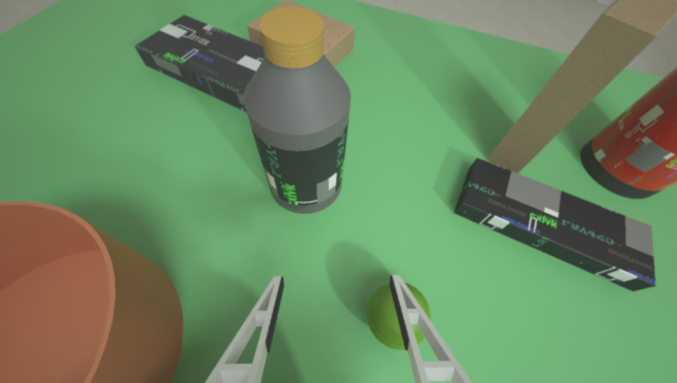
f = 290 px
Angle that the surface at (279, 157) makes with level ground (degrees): 90°
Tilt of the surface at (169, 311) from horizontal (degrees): 90°
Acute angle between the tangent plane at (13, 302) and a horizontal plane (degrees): 0°
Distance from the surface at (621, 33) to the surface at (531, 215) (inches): 4.9 inches
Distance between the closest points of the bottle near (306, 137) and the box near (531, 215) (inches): 3.8 inches
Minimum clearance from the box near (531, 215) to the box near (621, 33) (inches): 0.4 inches
